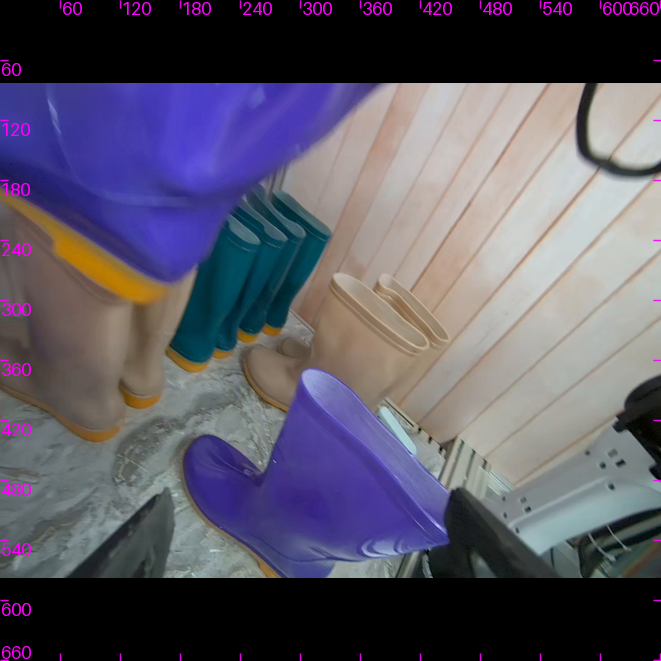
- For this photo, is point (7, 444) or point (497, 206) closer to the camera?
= point (7, 444)
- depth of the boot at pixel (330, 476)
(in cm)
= 27.5
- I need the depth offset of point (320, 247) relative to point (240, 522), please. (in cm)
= 19.7
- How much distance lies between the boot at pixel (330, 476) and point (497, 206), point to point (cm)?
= 54.9
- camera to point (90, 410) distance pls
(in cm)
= 36.0
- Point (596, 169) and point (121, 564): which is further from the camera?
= point (596, 169)
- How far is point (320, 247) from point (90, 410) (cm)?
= 42.2
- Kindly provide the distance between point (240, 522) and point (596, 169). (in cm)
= 70.6
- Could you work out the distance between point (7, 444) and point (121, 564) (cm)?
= 46.6
